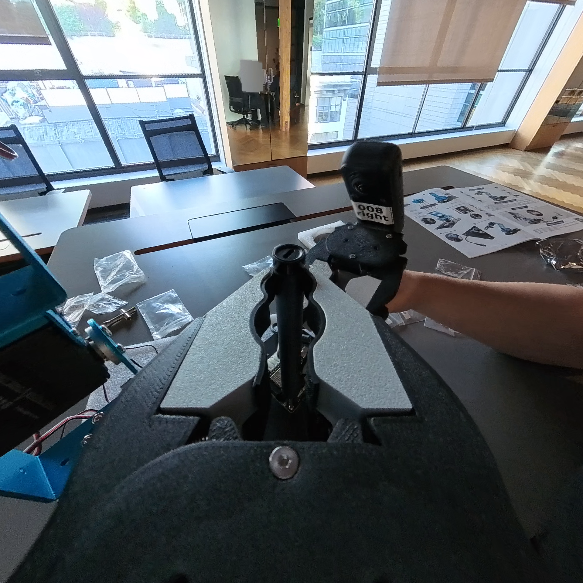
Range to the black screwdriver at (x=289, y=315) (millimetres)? 144
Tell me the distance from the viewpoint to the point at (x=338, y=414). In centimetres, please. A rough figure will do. 7
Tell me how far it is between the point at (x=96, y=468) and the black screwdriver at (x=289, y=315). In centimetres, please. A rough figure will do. 10
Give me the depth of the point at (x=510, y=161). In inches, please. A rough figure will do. 165
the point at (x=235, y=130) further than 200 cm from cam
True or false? True
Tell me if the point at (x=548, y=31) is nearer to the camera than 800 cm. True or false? True
